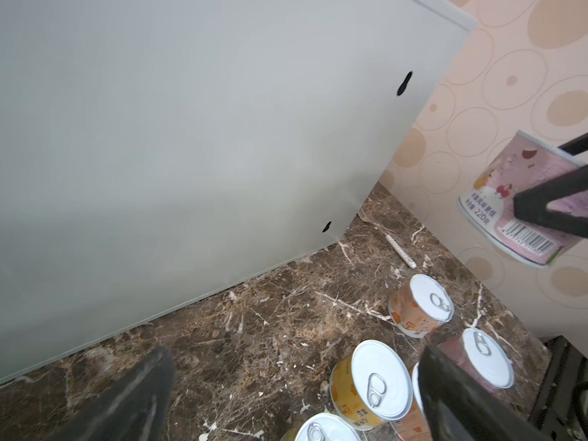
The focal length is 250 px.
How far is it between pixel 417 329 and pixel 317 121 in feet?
1.108

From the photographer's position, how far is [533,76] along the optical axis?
1.595 feet

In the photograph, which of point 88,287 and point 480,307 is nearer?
point 88,287

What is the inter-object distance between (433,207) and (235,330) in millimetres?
613

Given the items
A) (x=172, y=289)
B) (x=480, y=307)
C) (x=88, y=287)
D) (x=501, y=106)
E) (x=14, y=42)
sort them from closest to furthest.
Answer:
(x=14, y=42), (x=88, y=287), (x=172, y=289), (x=480, y=307), (x=501, y=106)

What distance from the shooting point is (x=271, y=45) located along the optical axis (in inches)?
6.17

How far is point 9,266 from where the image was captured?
15.7cm

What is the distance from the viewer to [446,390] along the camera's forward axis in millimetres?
78

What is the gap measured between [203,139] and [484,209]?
20.7 cm

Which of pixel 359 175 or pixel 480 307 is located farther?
pixel 480 307

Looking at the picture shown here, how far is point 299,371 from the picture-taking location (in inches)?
12.32

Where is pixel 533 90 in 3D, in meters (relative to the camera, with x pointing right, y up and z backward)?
(0.477, 0.242, -0.488)

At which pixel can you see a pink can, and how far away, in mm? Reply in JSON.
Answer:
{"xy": [498, 179], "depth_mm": 173}

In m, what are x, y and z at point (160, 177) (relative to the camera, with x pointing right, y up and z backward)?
(-0.095, 0.028, -0.175)

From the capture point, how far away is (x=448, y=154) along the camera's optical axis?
63.4 centimetres

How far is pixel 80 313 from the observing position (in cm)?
22.2

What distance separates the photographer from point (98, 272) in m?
0.201

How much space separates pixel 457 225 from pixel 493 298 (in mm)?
184
